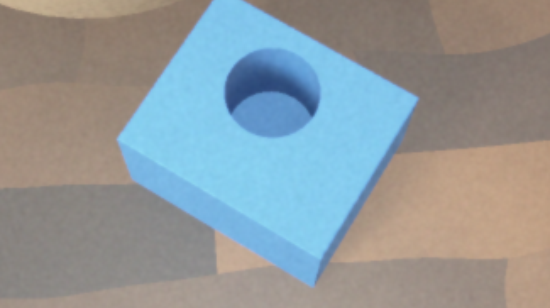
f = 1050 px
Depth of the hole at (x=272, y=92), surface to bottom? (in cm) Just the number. 4
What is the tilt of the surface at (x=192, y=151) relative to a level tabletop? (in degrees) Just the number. 0
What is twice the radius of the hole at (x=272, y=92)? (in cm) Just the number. 3
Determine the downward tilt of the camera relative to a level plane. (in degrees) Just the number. 71
